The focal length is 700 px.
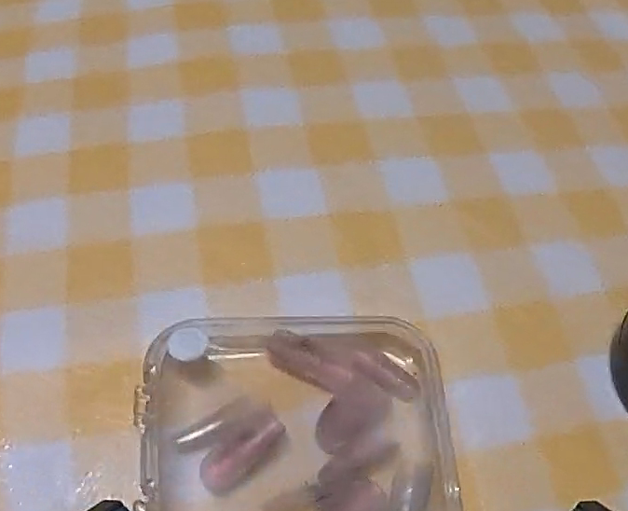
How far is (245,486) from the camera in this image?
0.14 m

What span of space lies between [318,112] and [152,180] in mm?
61

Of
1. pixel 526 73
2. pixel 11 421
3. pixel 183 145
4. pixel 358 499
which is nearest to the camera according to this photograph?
pixel 358 499

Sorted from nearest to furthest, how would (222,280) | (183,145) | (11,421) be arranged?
(11,421) < (222,280) < (183,145)

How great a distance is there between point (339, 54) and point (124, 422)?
157mm

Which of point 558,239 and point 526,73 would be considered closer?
point 558,239

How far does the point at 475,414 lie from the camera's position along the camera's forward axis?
174 millimetres

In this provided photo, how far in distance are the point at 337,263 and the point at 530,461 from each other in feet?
0.25

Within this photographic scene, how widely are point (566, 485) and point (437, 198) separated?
96mm

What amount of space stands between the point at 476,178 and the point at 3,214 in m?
0.15

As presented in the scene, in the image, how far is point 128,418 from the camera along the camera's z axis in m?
0.17

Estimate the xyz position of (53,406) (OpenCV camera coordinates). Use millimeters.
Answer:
(-67, 37, 166)

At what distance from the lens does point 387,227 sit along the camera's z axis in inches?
8.20

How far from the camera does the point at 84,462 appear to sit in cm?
15.8

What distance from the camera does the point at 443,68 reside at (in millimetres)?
255

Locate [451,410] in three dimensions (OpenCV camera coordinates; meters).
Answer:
(0.036, 0.040, 0.175)

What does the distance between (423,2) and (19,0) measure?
0.565ft

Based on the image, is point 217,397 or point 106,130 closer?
point 217,397

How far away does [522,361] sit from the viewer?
0.604 ft

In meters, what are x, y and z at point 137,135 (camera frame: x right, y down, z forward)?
(-0.058, -0.040, 0.224)

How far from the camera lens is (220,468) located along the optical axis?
0.14 meters

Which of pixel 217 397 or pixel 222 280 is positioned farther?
pixel 222 280

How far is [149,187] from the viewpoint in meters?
0.21
